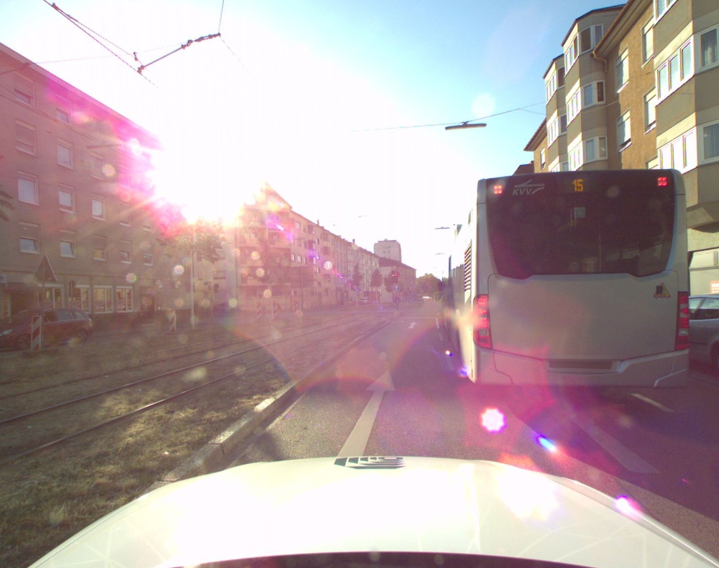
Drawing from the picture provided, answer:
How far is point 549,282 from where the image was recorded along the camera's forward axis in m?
5.17

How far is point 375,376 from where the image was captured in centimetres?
815

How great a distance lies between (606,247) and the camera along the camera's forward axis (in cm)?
504

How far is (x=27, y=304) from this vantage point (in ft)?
76.3

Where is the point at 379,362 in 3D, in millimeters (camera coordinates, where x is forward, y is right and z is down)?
(9851, 464, 1834)

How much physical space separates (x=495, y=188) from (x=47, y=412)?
271 inches

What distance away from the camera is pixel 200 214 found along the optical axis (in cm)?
2078

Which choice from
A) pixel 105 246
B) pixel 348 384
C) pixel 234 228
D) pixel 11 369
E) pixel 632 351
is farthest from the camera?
pixel 234 228

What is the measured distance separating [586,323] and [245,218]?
5875 cm

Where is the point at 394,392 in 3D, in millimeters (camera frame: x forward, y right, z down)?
(6786, 571, 1743)

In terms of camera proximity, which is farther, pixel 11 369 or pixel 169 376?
pixel 11 369

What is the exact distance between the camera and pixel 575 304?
16.6 feet

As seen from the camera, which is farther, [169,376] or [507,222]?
[169,376]

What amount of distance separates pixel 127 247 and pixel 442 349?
27283mm

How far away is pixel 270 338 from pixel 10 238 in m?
16.0

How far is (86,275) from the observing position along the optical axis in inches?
1060

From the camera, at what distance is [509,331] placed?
522 centimetres

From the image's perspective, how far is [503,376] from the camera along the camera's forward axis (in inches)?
206

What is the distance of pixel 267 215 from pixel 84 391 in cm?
5640

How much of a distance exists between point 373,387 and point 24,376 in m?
7.90

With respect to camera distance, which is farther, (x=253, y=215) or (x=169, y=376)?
(x=253, y=215)

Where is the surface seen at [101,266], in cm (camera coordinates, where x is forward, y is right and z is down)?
(2831, -1717, -111)

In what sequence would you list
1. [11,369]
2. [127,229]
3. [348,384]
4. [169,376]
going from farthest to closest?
[127,229] → [11,369] → [169,376] → [348,384]
